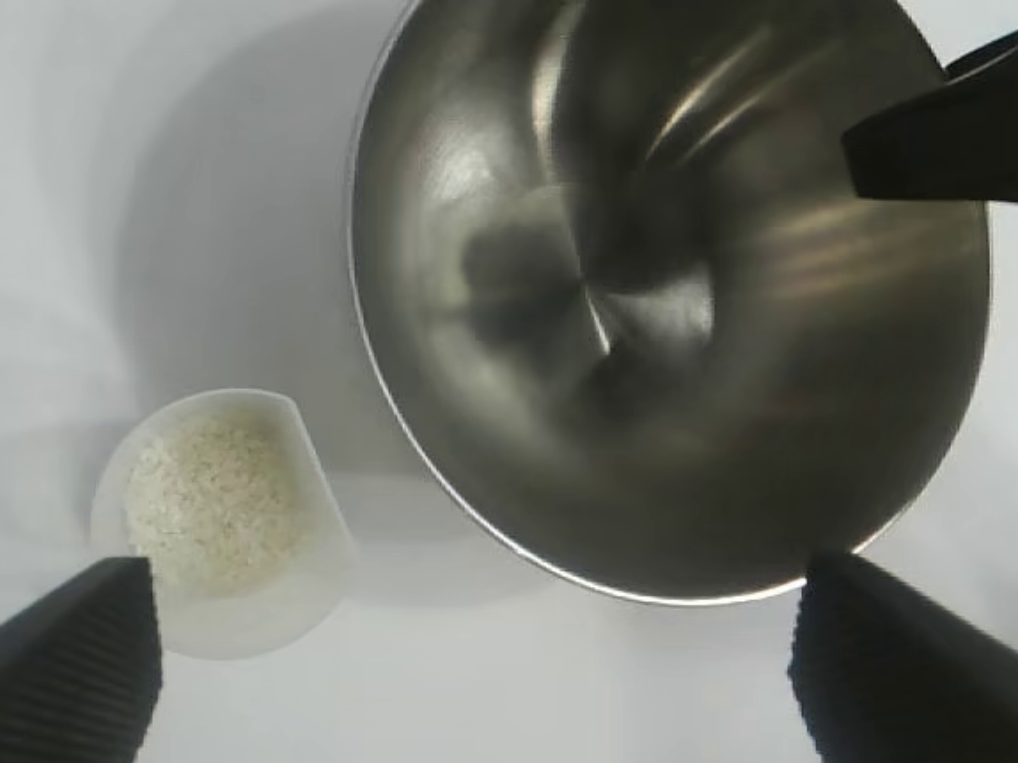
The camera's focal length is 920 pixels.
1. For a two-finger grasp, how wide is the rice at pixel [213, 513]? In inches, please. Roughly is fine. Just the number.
2
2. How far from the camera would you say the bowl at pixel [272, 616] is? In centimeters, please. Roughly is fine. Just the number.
30
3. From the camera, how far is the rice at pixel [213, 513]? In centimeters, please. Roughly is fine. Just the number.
30
